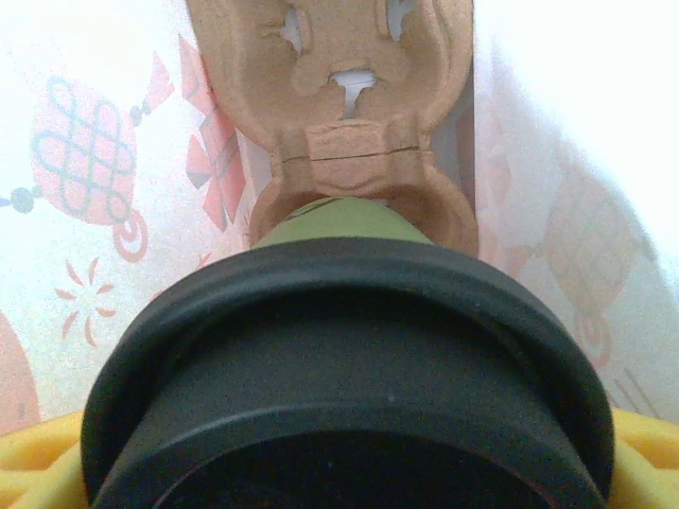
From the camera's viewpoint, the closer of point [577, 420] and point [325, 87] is point [577, 420].
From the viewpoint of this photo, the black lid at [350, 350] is 5.2 cm away.
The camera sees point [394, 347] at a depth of 5.3 cm.
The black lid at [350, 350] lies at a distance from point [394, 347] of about 0.6 cm.
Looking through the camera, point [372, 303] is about 6.0 cm away.
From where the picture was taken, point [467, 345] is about 5.7 cm away.
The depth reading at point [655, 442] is 6.8 cm.
